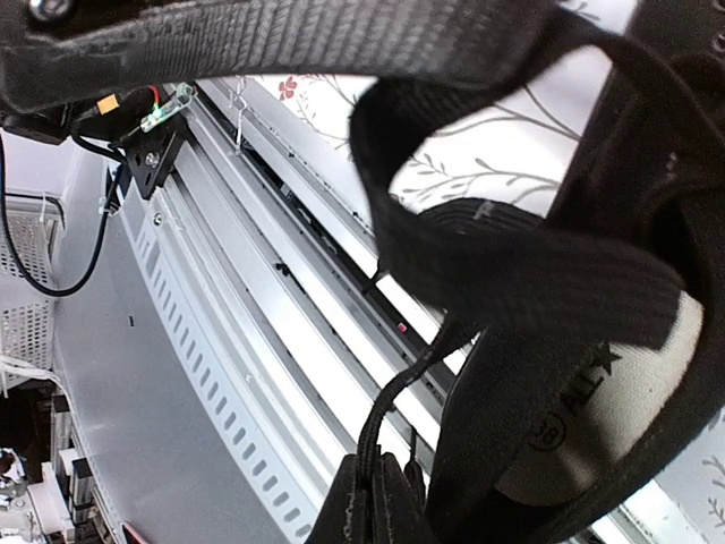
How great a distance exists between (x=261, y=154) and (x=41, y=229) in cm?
63.2

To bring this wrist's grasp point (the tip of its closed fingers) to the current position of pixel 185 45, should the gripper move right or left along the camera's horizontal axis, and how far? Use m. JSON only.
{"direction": "left", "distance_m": 0.023}

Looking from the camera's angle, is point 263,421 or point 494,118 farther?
point 263,421

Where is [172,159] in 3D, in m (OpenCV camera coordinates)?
(-0.141, -0.082, 0.254)

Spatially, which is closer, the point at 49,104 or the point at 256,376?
the point at 49,104

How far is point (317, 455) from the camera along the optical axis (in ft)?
0.561

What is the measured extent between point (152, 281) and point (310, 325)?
0.162m

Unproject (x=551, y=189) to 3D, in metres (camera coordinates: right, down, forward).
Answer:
(0.064, -0.027, 0.120)

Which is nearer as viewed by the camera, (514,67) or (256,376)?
(514,67)

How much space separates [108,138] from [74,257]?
0.792 ft

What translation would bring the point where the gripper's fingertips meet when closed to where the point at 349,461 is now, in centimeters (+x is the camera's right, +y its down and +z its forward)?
(-0.5, -0.6, -0.8)

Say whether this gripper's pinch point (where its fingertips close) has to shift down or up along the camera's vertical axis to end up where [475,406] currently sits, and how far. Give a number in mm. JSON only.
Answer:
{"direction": "up", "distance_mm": 22}

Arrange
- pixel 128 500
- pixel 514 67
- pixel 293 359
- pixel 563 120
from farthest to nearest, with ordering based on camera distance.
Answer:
pixel 128 500 > pixel 293 359 > pixel 563 120 > pixel 514 67

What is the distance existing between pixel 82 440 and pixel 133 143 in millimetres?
438

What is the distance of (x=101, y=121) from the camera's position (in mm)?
250

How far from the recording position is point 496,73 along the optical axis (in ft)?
0.113

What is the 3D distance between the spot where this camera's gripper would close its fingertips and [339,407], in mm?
74

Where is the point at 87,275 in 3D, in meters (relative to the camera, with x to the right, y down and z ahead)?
(-0.256, 0.006, 0.296)

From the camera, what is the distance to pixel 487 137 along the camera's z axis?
13.4 cm

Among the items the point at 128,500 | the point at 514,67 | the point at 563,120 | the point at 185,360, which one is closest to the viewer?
the point at 514,67

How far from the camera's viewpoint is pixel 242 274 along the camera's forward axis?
205 millimetres

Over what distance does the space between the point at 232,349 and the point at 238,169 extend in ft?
0.340

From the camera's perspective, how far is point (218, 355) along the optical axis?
0.213m

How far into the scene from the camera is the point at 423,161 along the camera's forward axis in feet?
0.486

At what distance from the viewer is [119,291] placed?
0.303 m

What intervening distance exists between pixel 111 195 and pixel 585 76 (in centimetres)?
39.5

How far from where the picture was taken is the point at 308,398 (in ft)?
0.577
